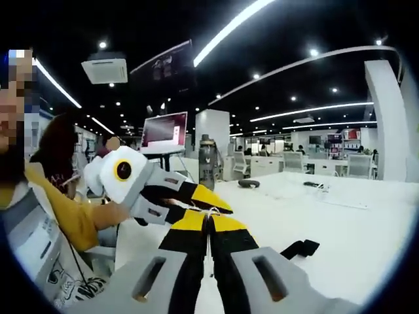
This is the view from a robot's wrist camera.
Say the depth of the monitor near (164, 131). 87.8cm
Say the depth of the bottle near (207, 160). 57.9cm
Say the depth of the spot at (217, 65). 267.5cm
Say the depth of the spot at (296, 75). 248.6cm
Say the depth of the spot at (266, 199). 46.2cm
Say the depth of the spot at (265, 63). 236.9cm
